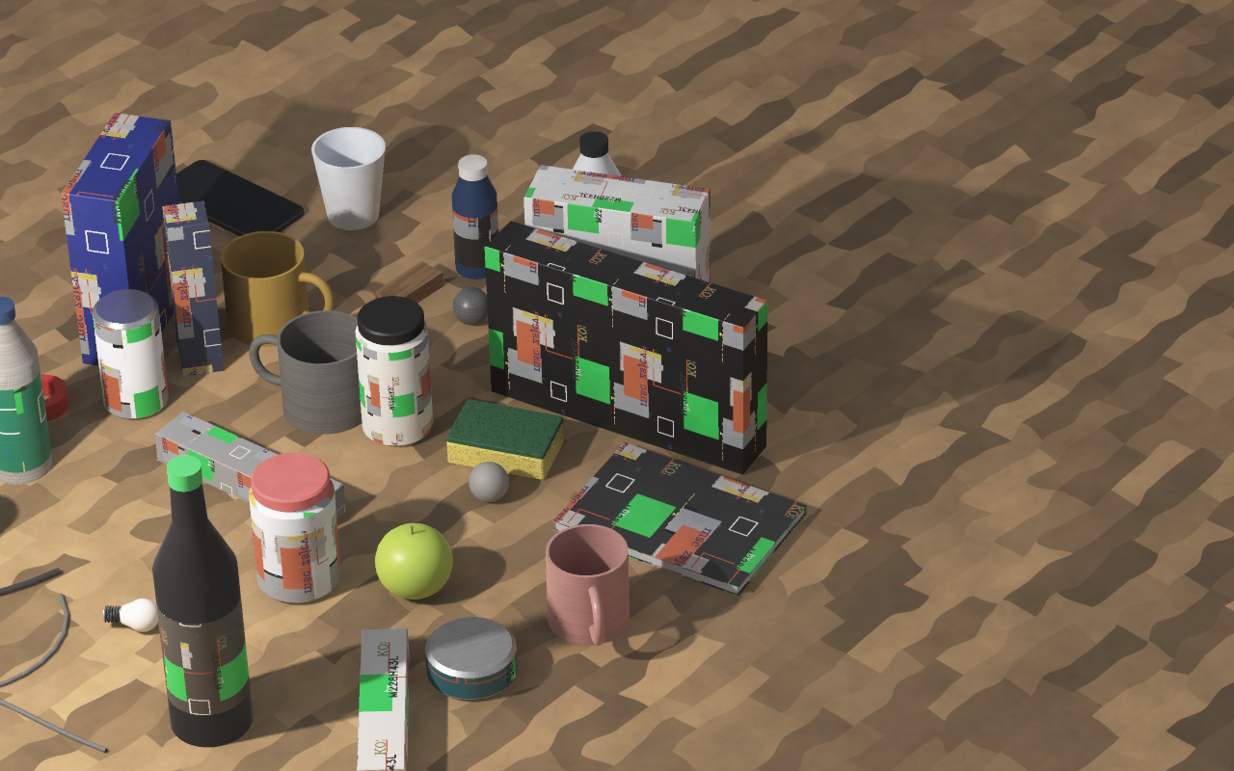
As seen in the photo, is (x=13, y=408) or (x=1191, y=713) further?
(x=13, y=408)

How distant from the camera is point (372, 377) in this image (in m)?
3.848

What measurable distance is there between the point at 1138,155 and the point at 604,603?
3.245ft

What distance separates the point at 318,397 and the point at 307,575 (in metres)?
0.264

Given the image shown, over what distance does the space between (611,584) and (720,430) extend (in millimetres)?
277

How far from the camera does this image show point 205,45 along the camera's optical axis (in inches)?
176.96

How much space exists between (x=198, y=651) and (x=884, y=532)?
70.9 cm

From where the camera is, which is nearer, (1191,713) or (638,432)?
(1191,713)

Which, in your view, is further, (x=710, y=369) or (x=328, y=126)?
(x=328, y=126)

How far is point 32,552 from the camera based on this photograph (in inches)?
148.87

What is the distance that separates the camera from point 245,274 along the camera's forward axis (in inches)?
160.34

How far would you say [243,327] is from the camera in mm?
4029

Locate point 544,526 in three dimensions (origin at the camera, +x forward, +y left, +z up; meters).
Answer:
(3.799, 0.071, -0.138)

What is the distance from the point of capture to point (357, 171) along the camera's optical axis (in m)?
4.140

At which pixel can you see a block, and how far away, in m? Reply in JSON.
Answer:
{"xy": [414, 283], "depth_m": 4.089}

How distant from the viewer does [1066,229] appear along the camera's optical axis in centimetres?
417.7

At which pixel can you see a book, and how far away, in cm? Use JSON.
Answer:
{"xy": [684, 518], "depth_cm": 378.8}

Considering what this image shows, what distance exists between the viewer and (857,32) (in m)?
4.494

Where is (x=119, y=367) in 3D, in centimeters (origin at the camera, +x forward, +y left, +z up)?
(389.9, 50.0, 1.8)
